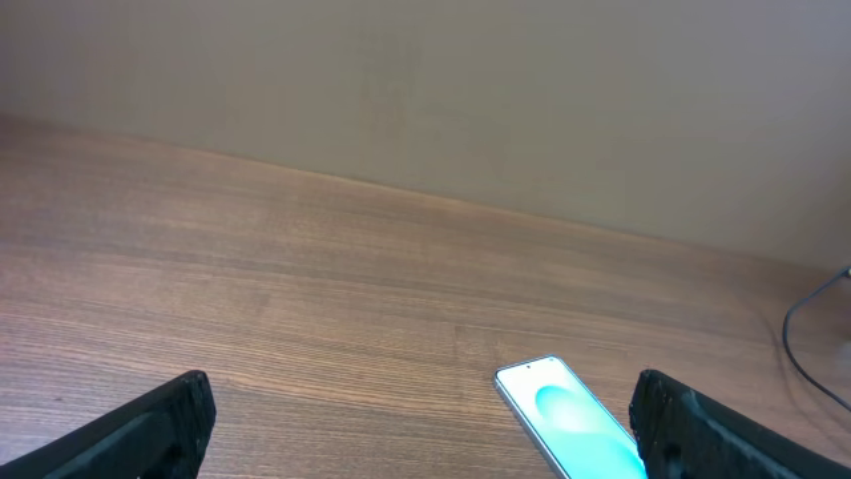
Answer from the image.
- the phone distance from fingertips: 253 mm.
